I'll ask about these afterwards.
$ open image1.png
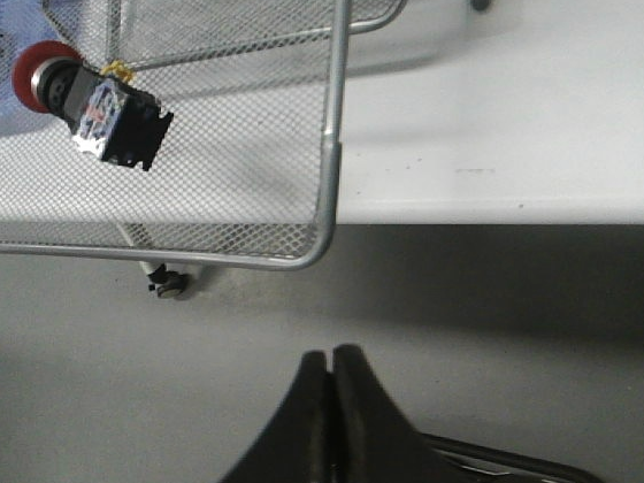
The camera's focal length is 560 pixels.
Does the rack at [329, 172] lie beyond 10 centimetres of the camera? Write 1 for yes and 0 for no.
1
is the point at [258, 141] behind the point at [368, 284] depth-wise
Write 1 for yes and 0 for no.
0
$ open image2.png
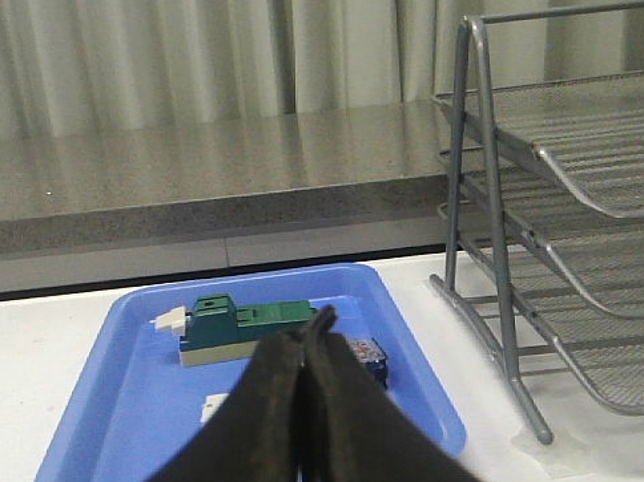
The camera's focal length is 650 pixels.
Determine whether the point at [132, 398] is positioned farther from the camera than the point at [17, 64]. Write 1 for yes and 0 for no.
0
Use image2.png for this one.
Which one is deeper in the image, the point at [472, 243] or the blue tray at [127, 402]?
The point at [472, 243].
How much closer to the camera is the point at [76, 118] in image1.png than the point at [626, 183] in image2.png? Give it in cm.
16.4 centimetres.
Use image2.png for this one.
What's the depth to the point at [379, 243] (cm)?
77.3 centimetres.
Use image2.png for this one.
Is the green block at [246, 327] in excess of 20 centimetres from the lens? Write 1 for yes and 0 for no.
1
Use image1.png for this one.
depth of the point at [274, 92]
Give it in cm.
36.9 centimetres.
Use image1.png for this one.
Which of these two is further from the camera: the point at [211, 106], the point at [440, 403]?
The point at [440, 403].
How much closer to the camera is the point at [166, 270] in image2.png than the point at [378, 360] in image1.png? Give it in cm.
37.0 centimetres.
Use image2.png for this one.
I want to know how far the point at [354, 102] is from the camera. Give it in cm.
127.7 centimetres.
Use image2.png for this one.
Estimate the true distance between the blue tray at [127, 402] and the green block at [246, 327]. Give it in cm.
11.2 centimetres.
